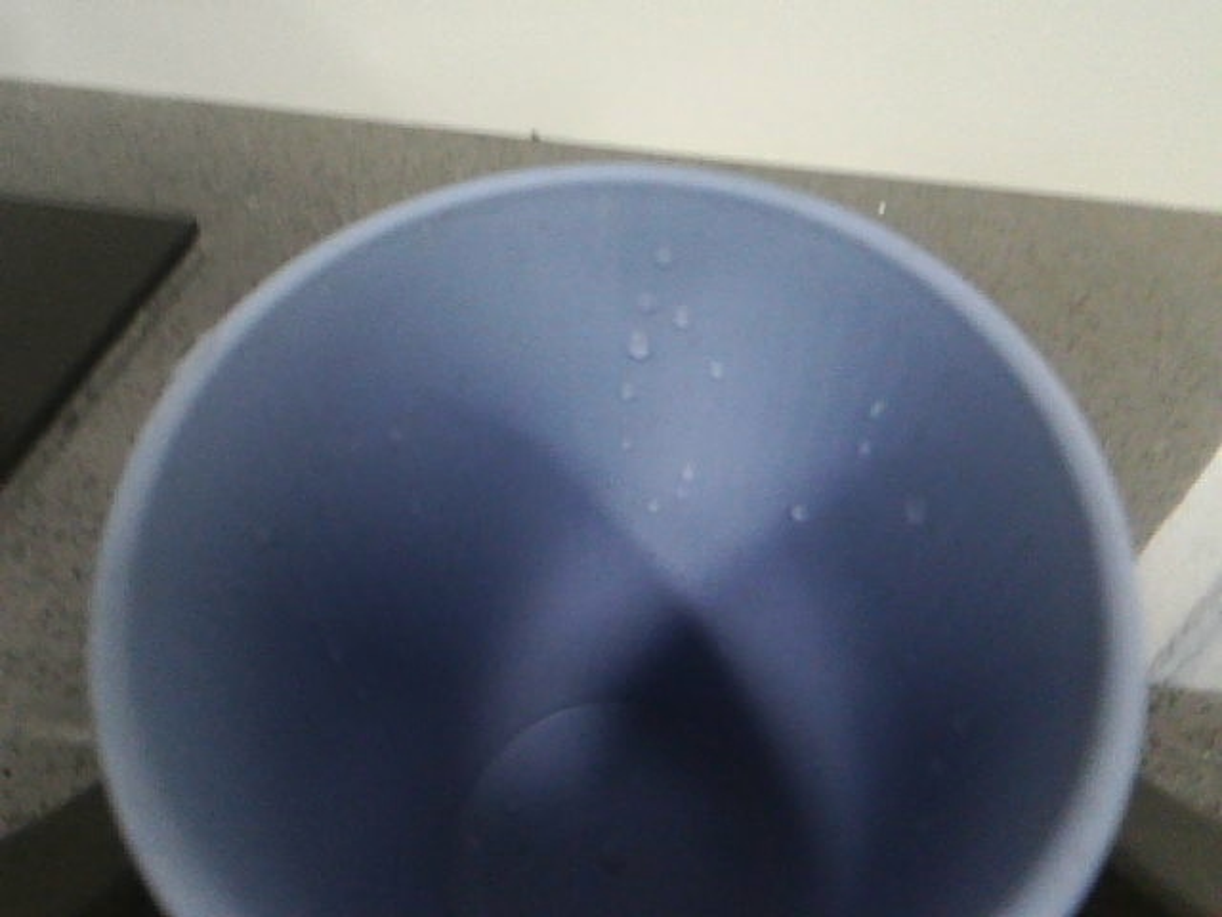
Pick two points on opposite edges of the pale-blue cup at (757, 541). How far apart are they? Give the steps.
Actual size ≈ 9.2 cm
Edges: (104, 541), (1129, 541)
Size in the image = 1129 - 104 = 1025 px
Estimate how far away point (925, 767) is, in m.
0.107
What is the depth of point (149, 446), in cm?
8.7
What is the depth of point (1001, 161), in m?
0.421
